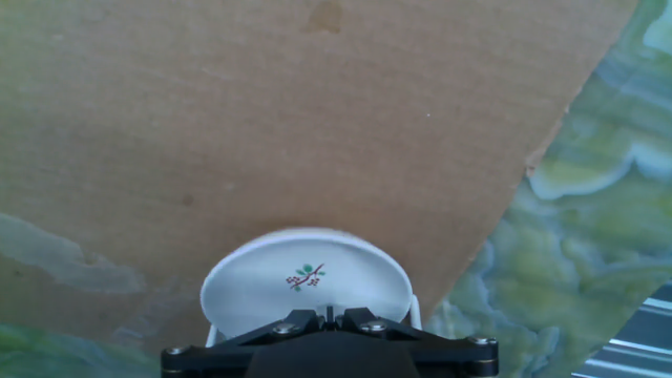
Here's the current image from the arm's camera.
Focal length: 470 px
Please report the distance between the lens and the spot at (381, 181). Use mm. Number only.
215

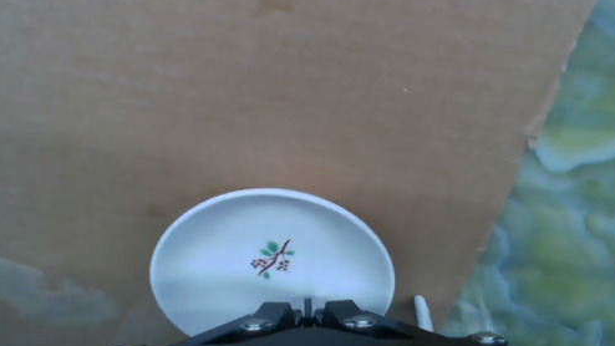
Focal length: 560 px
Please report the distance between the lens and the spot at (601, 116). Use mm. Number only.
213

